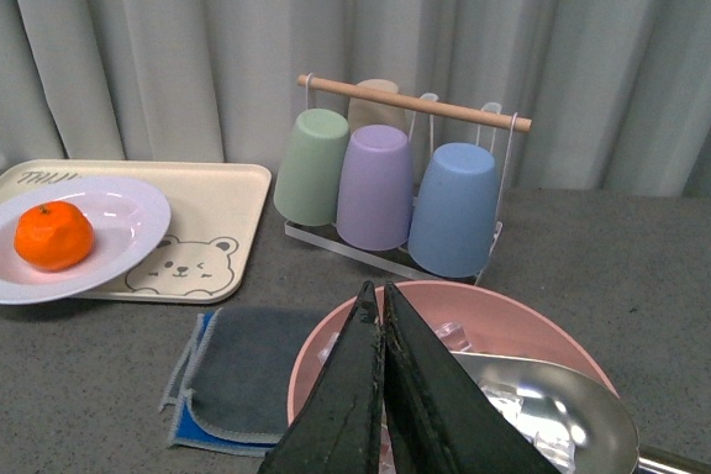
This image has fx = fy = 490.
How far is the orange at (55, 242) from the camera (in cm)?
51.9
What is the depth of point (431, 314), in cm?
38.2
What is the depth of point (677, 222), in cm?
61.8
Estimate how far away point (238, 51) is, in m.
0.629
